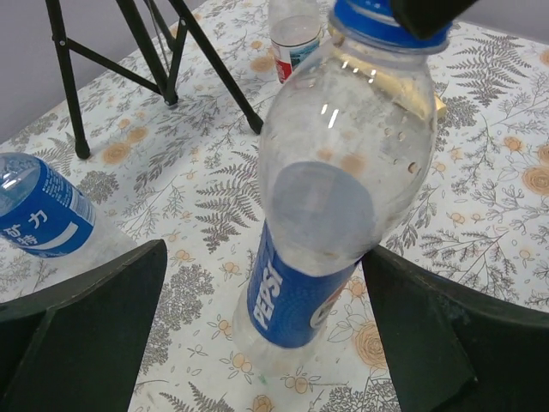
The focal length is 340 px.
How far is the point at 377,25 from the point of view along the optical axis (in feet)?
0.26

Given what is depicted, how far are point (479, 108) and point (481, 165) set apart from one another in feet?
0.31

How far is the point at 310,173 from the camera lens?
3.95 inches

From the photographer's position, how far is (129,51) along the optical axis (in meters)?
0.61

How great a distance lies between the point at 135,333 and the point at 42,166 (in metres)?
0.20

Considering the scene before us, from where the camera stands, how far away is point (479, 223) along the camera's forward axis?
0.35m

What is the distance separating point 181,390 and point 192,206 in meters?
0.20

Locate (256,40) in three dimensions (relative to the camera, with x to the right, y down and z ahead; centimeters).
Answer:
(-2.0, -28.6, 56.8)

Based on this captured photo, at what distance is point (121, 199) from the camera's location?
1.414 ft

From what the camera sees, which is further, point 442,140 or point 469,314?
point 442,140

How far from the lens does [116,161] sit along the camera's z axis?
0.47 m

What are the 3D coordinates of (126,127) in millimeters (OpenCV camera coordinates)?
(-211, -122, 500)

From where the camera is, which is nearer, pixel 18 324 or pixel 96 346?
pixel 18 324

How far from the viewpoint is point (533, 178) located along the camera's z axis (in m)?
0.37

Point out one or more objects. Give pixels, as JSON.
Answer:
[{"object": "clear Pepsi bottle", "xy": [334, 197]}]

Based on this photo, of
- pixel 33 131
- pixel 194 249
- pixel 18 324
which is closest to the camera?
pixel 18 324

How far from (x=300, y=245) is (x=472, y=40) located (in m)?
0.55

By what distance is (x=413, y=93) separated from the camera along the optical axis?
0.09 m
